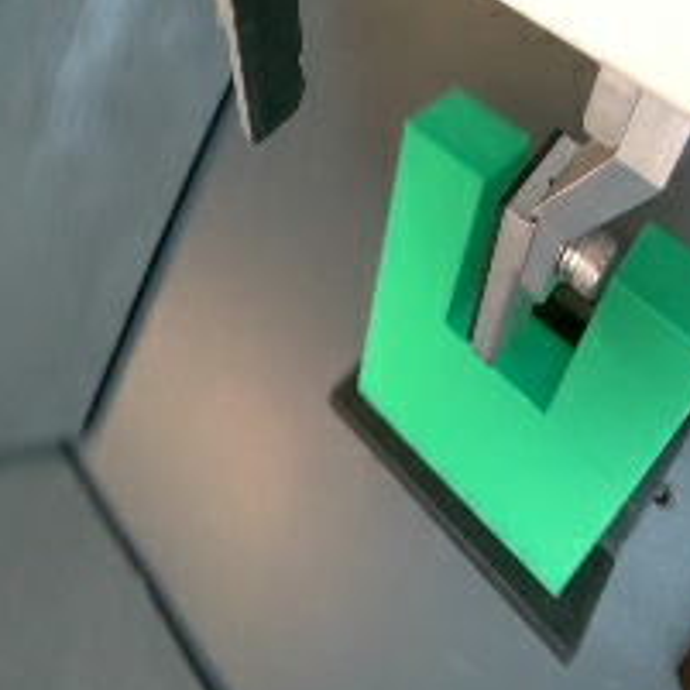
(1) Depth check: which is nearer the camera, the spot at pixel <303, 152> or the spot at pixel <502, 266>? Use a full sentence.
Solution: Of the spot at pixel <303, 152> and the spot at pixel <502, 266>, the lower depth value goes to the spot at pixel <502, 266>.
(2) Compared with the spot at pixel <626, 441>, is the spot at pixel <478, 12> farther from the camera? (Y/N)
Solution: Y
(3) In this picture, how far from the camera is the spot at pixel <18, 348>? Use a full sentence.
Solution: The z-distance from the camera to the spot at pixel <18, 348> is 12.7 inches.
